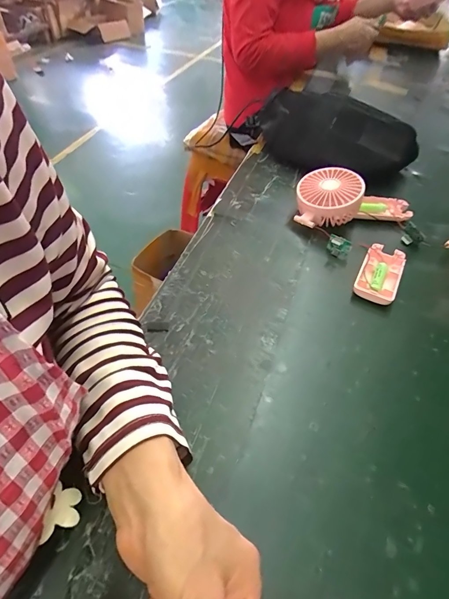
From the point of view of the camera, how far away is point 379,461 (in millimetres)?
296

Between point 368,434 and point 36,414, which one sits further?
point 368,434

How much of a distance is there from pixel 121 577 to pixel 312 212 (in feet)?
1.43

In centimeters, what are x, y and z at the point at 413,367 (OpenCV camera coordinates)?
(18.9, 6.8, 35.5)

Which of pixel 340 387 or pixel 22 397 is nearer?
pixel 22 397

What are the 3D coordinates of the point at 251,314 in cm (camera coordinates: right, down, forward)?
(3.0, 1.7, 39.3)

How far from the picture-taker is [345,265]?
0.45 metres

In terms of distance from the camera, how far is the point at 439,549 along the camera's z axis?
257 millimetres

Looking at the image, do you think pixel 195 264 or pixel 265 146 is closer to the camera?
pixel 195 264

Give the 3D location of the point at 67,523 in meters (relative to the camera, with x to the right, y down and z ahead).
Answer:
(-0.103, 0.146, 0.230)

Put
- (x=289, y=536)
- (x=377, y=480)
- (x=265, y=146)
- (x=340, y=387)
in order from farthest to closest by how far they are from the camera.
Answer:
(x=265, y=146) > (x=340, y=387) > (x=377, y=480) > (x=289, y=536)

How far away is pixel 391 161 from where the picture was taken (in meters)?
0.56

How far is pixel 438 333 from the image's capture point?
14.99 inches

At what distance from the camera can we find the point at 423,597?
23.7 cm

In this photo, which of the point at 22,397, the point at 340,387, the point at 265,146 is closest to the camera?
the point at 22,397

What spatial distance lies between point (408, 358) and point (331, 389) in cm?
9.1

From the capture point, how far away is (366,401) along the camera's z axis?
1.089 feet

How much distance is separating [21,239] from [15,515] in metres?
0.14

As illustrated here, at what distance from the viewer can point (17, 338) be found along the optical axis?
169 millimetres

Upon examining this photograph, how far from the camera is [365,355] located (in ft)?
1.19

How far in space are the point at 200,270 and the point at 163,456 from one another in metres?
0.25

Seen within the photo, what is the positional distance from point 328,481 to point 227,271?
0.25 metres

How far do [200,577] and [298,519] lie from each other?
0.11 metres
